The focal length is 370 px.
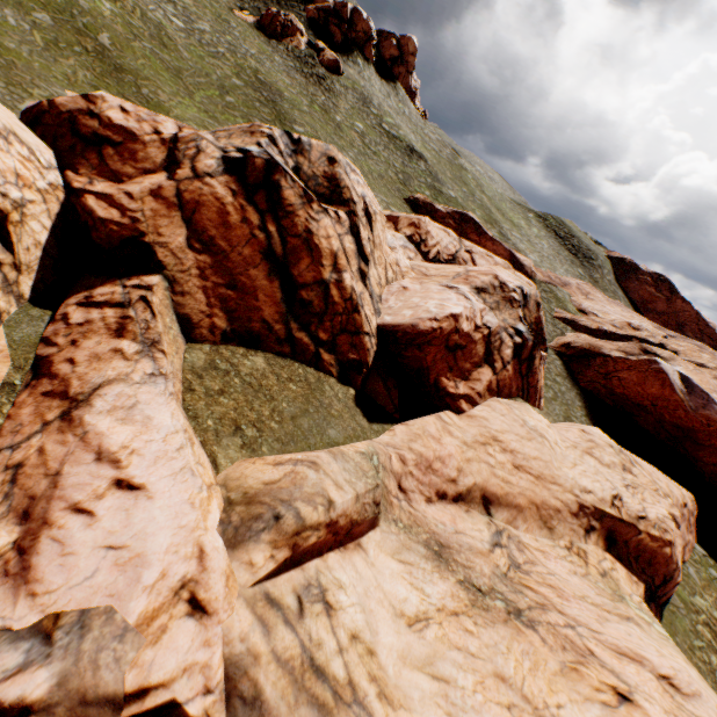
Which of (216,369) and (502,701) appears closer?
(502,701)

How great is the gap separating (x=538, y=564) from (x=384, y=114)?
5704cm

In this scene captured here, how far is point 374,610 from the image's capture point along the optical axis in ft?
34.9

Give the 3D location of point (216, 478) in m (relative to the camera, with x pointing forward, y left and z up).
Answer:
(11.85, 4.50, -3.80)

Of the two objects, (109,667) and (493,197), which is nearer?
(109,667)

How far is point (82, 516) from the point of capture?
28.6ft

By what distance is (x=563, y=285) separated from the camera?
159ft

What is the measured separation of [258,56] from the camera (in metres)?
41.4

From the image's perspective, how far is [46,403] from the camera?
10.7 m

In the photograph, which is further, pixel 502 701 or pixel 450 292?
pixel 450 292

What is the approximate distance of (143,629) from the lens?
7.45m

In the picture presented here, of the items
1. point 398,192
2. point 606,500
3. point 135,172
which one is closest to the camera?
point 135,172

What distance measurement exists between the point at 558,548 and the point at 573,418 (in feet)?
51.0

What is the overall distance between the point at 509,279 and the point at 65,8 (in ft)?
111

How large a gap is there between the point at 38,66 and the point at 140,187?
550 inches

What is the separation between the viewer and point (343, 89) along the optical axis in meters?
48.4

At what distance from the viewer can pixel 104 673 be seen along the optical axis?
678 centimetres

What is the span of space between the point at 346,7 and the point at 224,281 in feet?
197

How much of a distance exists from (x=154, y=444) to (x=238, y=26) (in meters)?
53.8

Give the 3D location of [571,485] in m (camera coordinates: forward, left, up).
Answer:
(18.30, -10.49, -6.25)

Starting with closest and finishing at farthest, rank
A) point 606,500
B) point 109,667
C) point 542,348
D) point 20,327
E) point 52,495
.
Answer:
point 109,667
point 52,495
point 20,327
point 606,500
point 542,348

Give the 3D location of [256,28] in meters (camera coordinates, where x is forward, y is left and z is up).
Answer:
(47.21, 13.02, 42.38)

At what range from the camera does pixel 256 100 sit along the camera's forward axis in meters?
34.2
